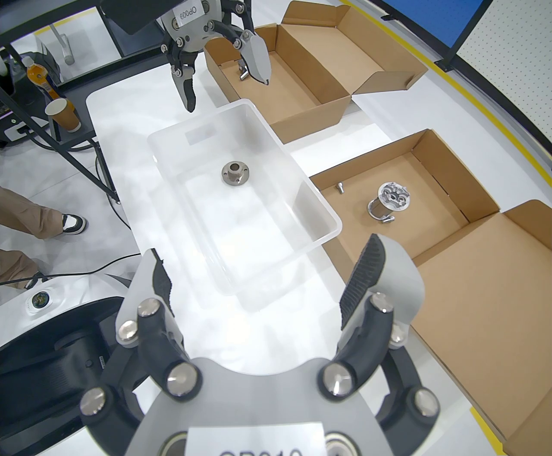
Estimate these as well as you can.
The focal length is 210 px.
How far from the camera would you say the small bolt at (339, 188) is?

~42.2 centimeters

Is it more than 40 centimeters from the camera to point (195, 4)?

no

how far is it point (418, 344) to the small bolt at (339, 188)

~31.3 centimeters

